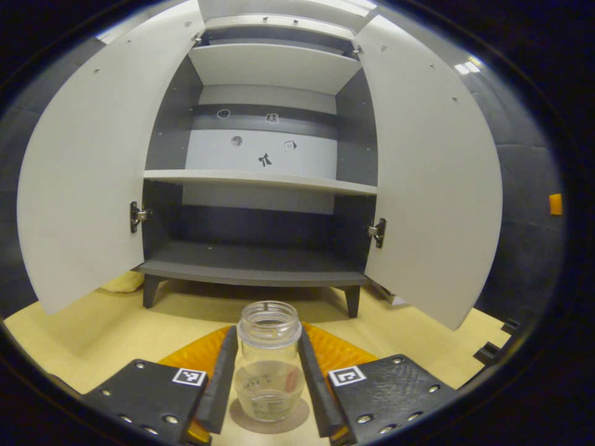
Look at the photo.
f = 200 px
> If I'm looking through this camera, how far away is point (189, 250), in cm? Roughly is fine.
~45 centimetres
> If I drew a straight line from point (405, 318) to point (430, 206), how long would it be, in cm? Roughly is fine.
~36 centimetres
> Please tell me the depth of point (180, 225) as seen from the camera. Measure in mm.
~538 millimetres
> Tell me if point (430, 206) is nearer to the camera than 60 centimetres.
Yes
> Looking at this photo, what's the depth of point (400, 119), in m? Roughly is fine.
~0.30 metres
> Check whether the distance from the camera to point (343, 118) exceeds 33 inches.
No
